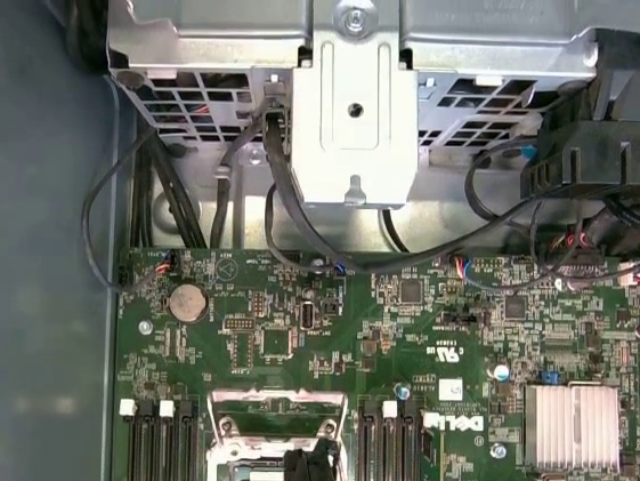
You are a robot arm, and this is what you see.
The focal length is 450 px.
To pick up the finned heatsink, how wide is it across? Roughly 4.9 centimetres.
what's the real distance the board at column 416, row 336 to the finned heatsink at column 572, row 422 Roughly 9.3 centimetres.
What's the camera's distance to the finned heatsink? Roughly 24.0 centimetres.
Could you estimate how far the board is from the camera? Roughly 25.1 centimetres.
